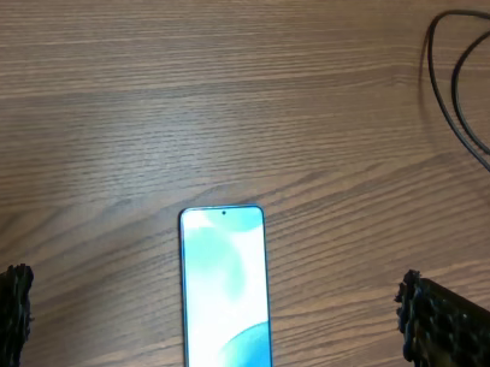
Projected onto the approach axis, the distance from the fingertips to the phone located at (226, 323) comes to 162 millimeters.
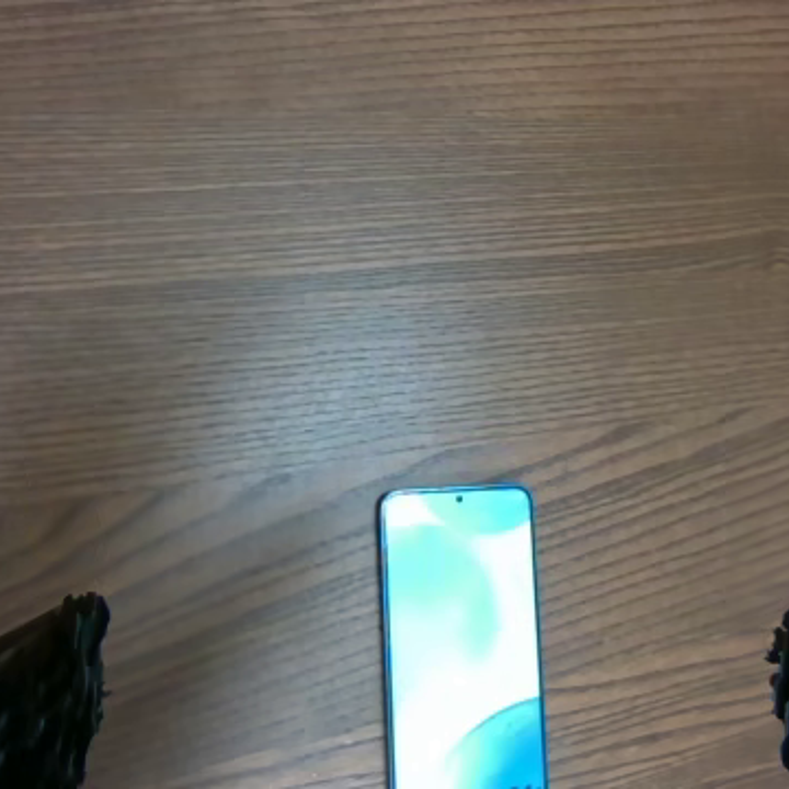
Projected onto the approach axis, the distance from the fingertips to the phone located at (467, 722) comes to 157 millimeters.
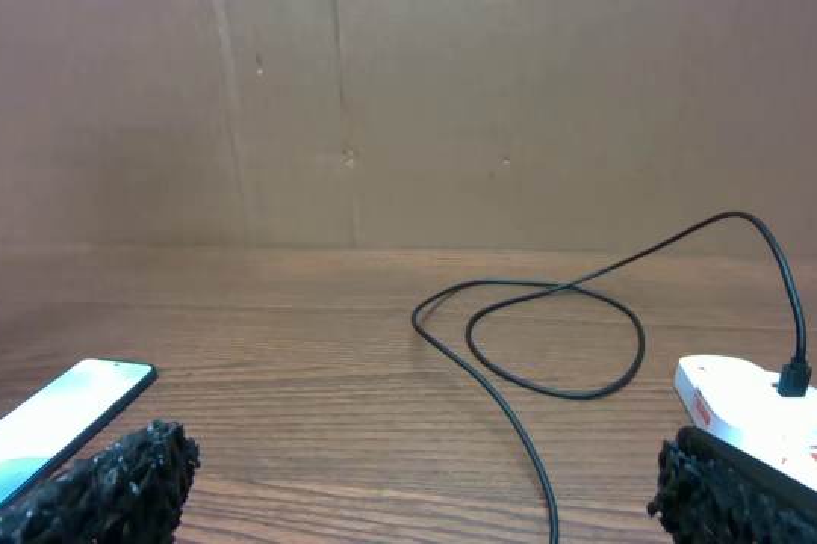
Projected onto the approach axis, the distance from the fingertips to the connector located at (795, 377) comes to 156 millimeters.
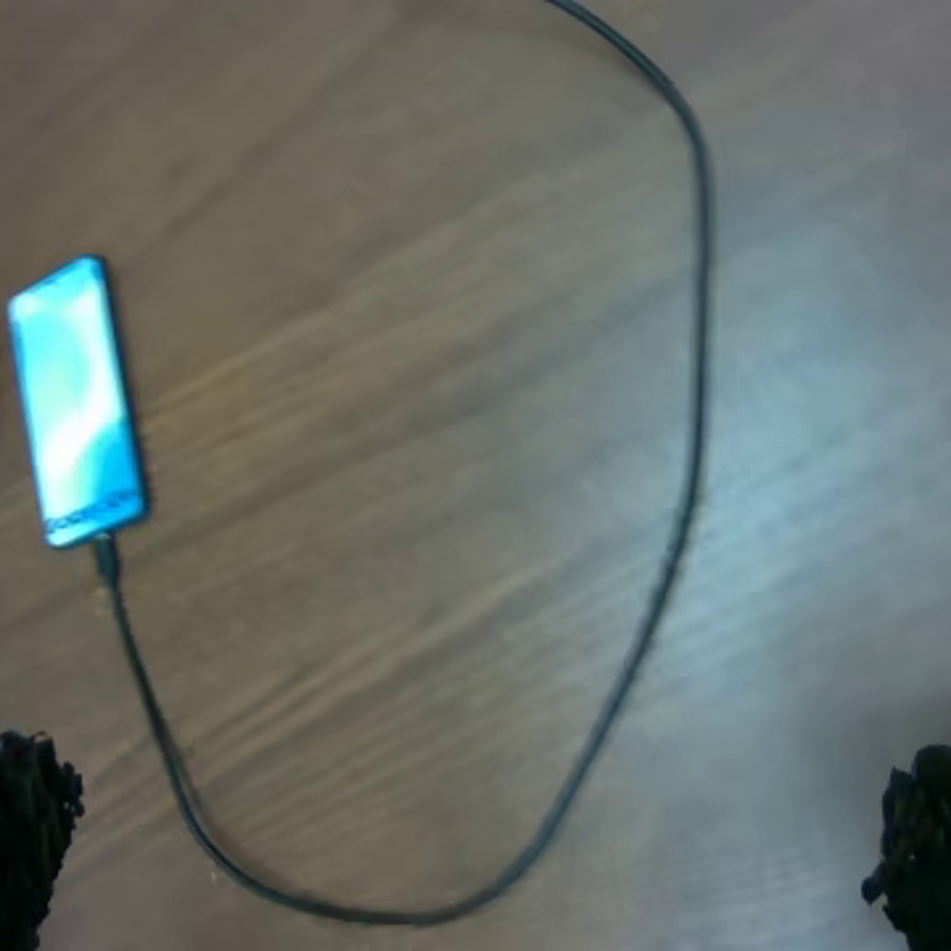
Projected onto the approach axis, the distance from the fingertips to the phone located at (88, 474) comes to 357 millimeters.
